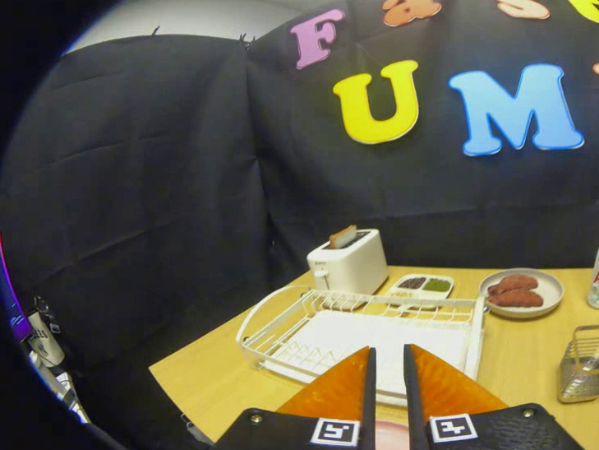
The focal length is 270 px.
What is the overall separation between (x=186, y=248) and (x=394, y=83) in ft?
3.16

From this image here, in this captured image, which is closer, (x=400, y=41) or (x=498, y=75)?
(x=498, y=75)

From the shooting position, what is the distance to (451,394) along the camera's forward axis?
0.233 ft

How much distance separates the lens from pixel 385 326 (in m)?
0.49

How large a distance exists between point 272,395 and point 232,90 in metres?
1.20

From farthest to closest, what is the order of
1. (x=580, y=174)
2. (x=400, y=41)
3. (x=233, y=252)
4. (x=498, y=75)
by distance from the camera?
(x=233, y=252), (x=400, y=41), (x=498, y=75), (x=580, y=174)

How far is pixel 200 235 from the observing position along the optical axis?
1.00 m

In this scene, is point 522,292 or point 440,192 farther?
point 440,192

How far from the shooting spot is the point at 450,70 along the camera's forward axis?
0.59m

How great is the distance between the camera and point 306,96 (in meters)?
0.92

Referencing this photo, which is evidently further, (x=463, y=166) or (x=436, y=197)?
(x=436, y=197)

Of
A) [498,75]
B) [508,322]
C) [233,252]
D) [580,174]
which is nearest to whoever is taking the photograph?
[508,322]

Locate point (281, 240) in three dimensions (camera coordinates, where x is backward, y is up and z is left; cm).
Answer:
(-117.2, -7.5, 8.1)

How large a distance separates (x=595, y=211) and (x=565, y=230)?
0.389ft

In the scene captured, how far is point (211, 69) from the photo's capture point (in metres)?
0.95

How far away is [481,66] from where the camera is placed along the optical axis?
1.713ft

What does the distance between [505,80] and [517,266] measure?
2.125 ft

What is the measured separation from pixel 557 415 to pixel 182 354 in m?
0.78

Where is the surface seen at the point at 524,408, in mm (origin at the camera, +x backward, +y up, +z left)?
(-42, -68, -63)

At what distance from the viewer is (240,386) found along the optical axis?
42.1 centimetres

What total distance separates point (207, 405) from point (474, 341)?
1.529 feet

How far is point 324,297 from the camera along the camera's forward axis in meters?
0.62

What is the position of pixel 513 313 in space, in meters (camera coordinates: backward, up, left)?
(-0.359, -0.193, -0.386)
